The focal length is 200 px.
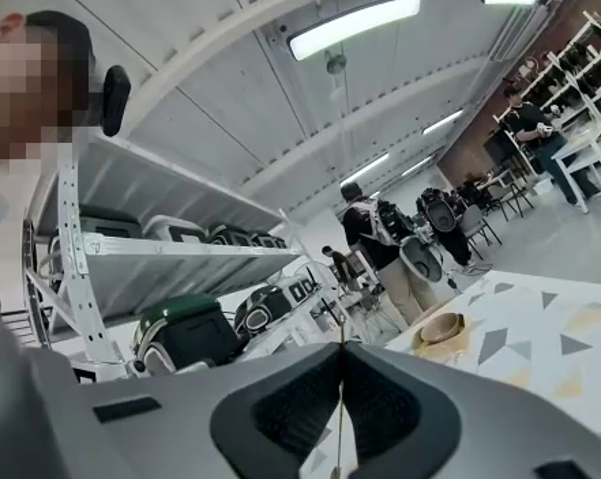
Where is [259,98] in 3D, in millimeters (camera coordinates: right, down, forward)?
(-466, -1405, 1871)

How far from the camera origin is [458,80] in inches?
101.10

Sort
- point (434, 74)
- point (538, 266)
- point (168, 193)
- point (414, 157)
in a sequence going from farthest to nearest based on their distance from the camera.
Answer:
point (414, 157) > point (434, 74) > point (538, 266) > point (168, 193)

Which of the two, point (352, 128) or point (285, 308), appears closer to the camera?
point (285, 308)

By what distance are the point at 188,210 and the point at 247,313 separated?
0.708 meters

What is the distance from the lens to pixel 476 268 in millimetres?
2144

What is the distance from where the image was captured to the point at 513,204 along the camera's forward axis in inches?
110.75

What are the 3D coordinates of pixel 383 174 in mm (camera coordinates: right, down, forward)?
(2146, -1741, 4968)

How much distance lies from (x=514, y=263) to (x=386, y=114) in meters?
3.044

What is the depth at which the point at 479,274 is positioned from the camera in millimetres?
1974

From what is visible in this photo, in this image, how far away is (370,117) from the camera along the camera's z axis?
2.677m

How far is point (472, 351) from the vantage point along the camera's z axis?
0.343m

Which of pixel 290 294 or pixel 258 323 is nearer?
pixel 258 323

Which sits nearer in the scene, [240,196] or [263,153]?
[240,196]

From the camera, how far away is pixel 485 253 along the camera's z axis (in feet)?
7.473

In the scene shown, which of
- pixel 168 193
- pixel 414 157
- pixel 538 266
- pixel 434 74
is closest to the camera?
pixel 168 193

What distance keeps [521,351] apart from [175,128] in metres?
2.514

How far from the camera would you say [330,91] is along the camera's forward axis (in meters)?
2.167

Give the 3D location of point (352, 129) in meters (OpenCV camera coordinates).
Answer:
(0.740, -1.703, 2.868)

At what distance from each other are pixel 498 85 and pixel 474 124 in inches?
50.31

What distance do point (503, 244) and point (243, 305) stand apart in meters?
3.416

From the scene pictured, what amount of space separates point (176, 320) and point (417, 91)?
3.845 metres

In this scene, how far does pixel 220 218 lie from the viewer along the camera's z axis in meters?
1.501
